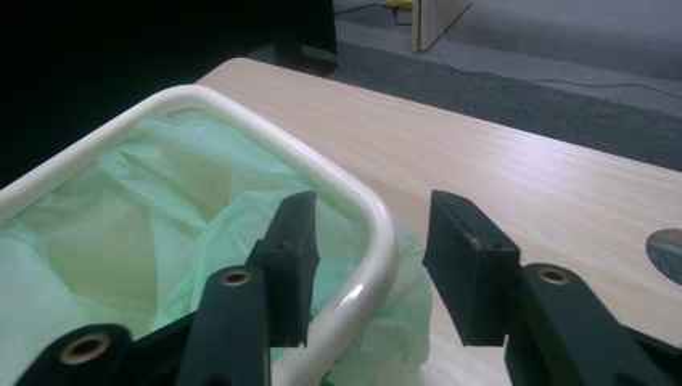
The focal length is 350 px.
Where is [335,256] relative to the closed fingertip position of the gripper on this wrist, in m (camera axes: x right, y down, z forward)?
(-0.011, 0.014, 0.012)

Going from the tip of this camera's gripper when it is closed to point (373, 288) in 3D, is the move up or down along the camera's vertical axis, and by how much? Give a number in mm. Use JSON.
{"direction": "down", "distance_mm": 21}

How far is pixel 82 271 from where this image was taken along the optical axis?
0.174 metres

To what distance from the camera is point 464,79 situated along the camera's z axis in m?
1.446

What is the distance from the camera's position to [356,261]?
119mm

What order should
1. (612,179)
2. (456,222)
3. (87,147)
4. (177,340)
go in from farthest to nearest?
(612,179), (87,147), (456,222), (177,340)

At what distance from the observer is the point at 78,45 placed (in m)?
0.874

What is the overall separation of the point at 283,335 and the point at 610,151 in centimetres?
135.0

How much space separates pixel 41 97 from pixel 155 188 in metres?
0.933

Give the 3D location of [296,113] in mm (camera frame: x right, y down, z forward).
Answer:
(-51, -96, 412)

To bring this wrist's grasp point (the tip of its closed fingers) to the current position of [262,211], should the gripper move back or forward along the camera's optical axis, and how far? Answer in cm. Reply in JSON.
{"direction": "forward", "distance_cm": 3.4}

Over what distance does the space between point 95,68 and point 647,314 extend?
117.5 cm

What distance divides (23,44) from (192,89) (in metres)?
0.920

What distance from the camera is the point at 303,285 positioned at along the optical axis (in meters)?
0.075

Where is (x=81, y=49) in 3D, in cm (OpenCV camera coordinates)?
(-65.8, -37.1, 88.1)

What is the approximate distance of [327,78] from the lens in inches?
62.79

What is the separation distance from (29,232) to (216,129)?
9.7 centimetres

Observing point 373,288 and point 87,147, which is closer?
point 373,288

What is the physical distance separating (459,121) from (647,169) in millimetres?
161

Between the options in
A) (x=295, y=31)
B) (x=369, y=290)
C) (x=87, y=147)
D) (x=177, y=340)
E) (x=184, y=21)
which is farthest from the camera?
(x=295, y=31)

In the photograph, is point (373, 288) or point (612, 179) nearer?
point (373, 288)

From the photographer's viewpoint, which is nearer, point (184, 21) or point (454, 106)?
point (184, 21)

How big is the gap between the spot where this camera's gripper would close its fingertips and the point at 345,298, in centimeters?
2.5

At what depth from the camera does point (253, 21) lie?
1370 mm

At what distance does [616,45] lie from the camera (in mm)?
1443

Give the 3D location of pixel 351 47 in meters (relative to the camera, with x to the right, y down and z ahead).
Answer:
(0.058, -0.737, 1.741)

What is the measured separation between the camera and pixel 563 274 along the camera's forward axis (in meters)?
0.067
